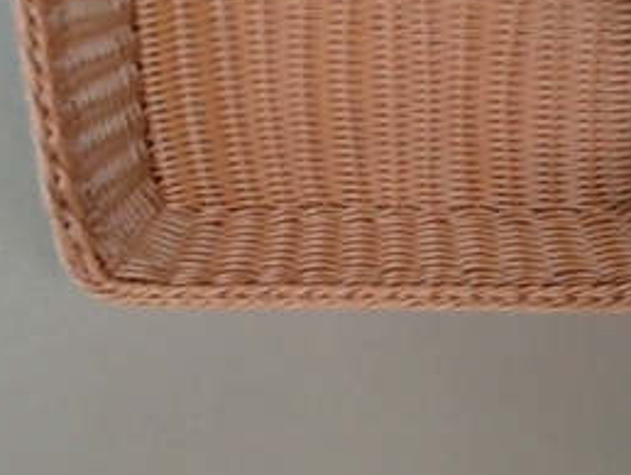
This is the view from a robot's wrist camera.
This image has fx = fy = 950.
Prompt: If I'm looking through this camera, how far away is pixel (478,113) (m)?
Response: 0.507 metres

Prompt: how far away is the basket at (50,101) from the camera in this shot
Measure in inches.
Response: 19.1 inches

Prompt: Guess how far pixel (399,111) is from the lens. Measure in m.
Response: 0.514 metres

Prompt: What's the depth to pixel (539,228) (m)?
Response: 0.511 metres

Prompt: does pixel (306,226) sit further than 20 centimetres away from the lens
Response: yes

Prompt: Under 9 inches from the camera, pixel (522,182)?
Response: no

